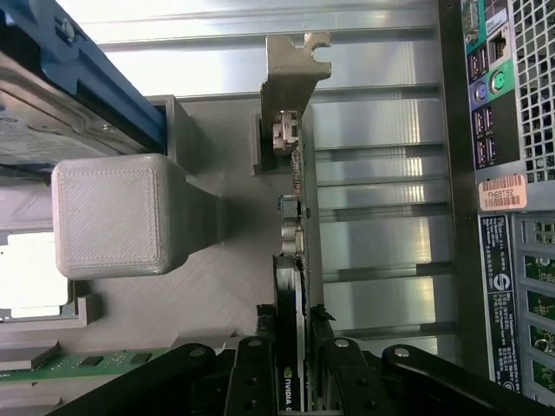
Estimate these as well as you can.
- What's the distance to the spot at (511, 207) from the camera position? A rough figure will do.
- 0.18m
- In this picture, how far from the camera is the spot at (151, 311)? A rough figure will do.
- 0.22m
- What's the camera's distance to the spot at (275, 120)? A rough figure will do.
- 0.16m
